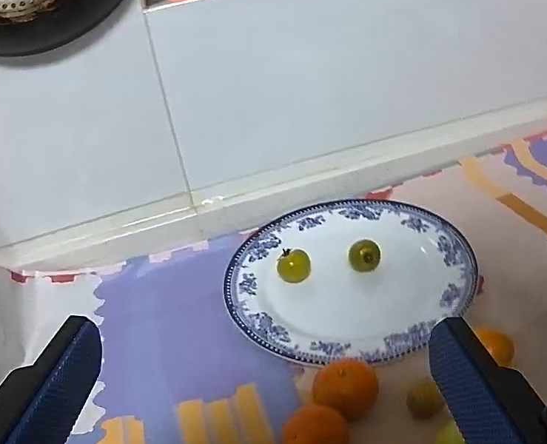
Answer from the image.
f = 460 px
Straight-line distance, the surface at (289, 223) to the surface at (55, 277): 9.7 inches.
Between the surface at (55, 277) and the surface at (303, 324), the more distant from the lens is the surface at (55, 277).
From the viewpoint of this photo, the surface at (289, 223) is 18.2 inches away.
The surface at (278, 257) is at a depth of 16.9 inches.
